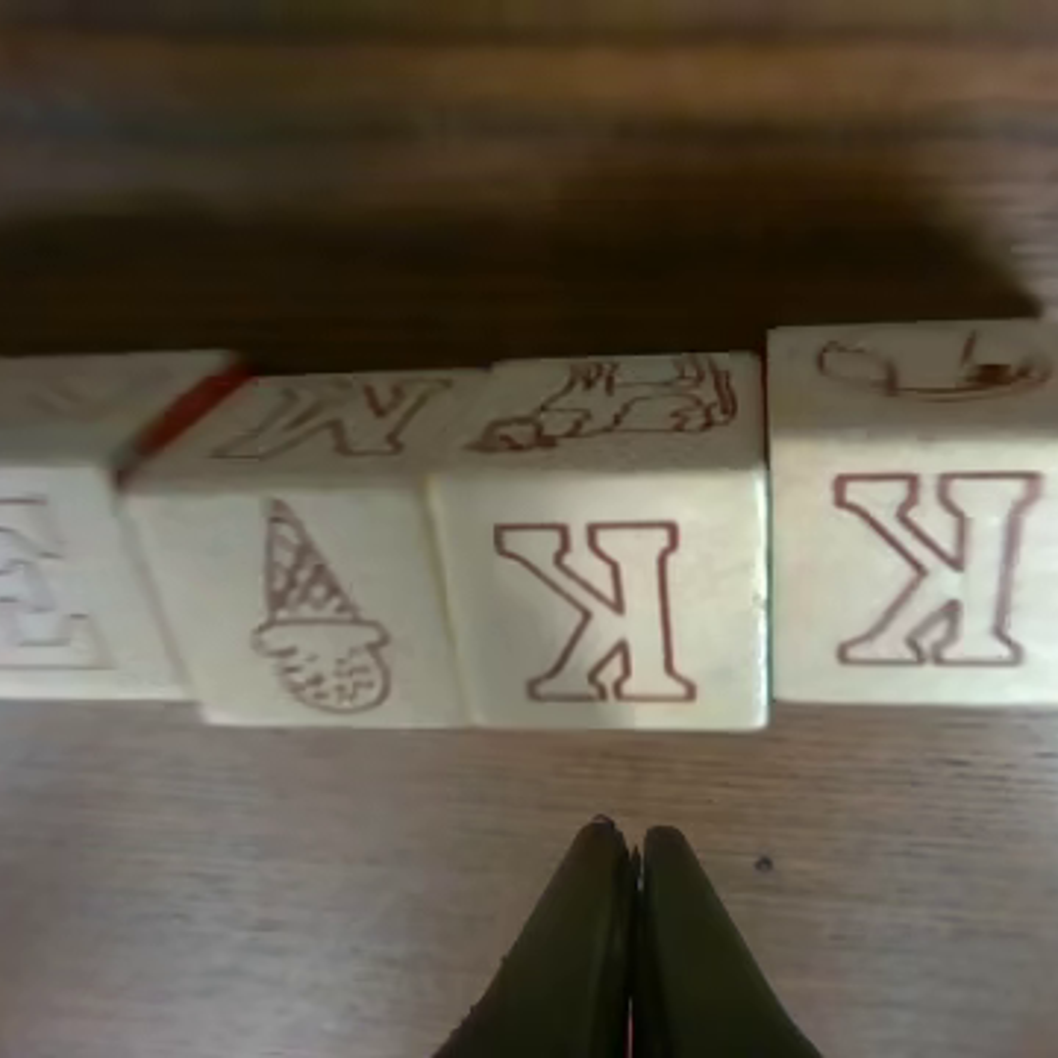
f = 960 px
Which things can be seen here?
A row of pale cubes with letters and drawings, a brown wood-grain surface, and the dark tips of a gripper.
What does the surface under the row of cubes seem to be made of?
Brown wood or wood-look material
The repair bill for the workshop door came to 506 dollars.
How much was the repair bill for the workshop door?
The repair bill was 506 dollars.
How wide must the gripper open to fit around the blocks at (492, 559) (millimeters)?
It measures about 30 mm.
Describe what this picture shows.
Four pale cubes marked with reddish-brown letters and drawings, including an ice cream cone, sit in a row on a brown surface, with a dark gripper pointing toward them.
